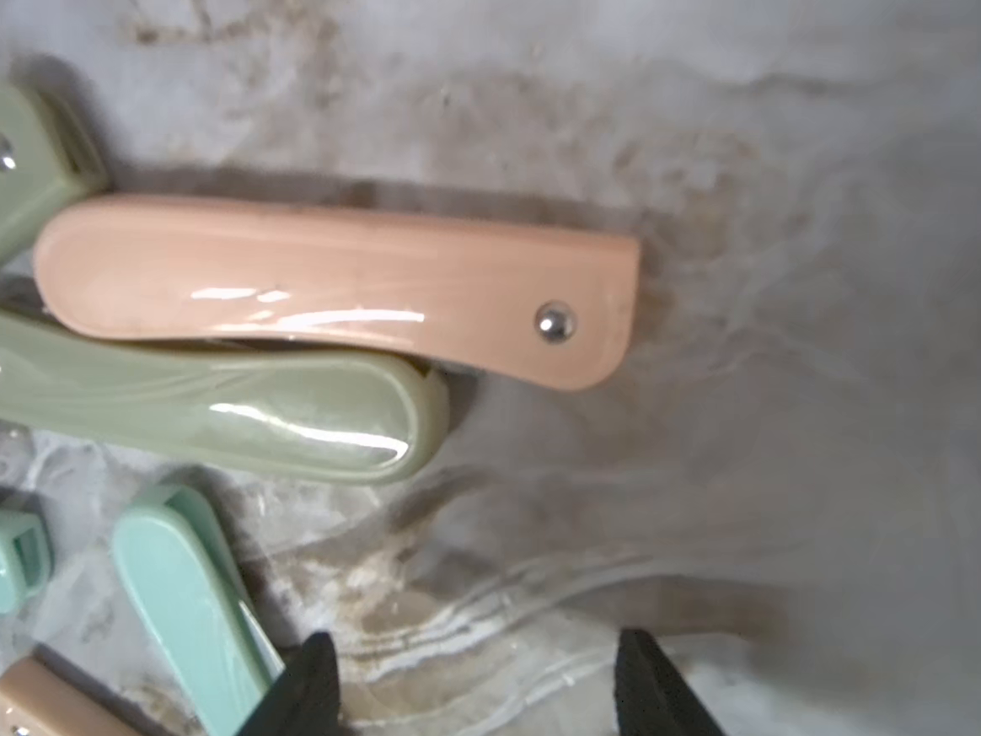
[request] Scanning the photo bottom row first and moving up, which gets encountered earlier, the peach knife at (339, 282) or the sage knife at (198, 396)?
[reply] The sage knife
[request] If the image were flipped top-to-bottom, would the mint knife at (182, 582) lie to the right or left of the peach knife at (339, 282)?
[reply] Left
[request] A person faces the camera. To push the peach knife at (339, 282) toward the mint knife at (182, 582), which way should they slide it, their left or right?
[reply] Right
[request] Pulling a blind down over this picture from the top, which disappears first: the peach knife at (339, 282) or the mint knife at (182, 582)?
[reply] The peach knife
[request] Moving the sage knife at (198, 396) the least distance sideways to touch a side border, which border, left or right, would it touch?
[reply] Left
